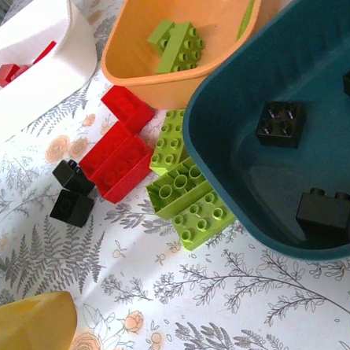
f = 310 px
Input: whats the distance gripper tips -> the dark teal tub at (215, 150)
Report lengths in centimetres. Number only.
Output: 17.1
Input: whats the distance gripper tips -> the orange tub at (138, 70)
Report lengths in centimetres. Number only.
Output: 30.9
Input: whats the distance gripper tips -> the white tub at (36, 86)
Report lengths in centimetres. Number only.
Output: 40.3
